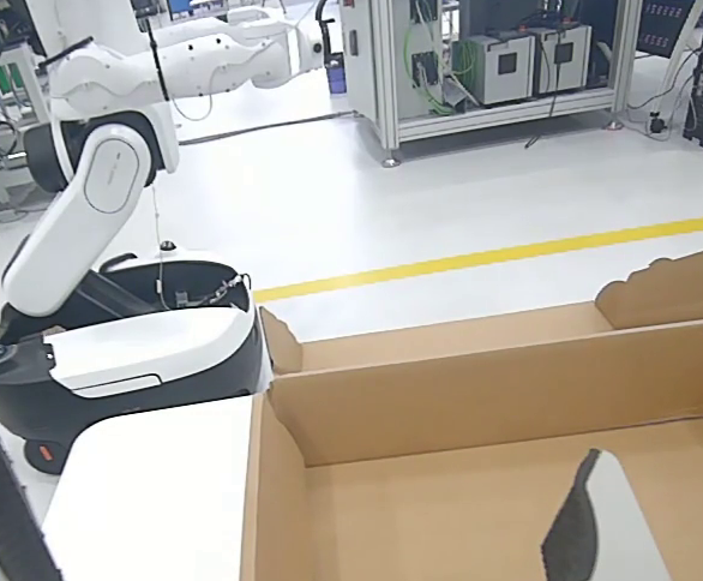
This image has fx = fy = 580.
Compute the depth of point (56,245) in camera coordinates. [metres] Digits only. 1.26
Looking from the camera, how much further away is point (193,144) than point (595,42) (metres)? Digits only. 0.57
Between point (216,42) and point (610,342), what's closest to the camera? point (610,342)
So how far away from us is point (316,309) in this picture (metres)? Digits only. 2.00
